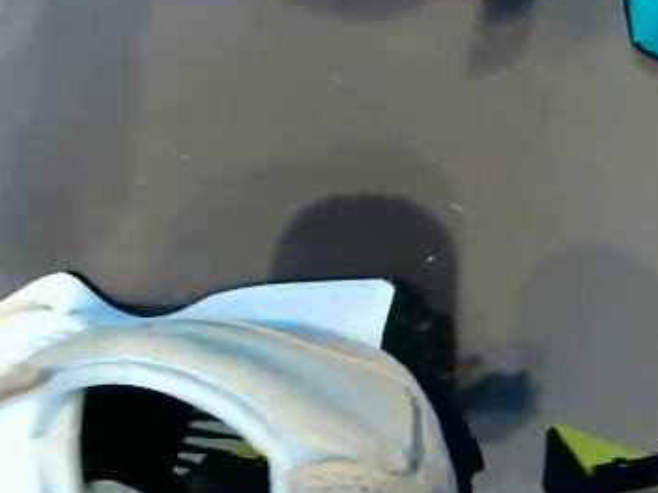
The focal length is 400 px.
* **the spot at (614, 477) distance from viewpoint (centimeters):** 5.5
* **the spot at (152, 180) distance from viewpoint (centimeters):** 16.1
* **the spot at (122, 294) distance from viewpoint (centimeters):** 16.3
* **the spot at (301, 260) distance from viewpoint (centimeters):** 15.2
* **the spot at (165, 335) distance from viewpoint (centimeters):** 8.4
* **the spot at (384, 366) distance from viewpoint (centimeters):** 8.8
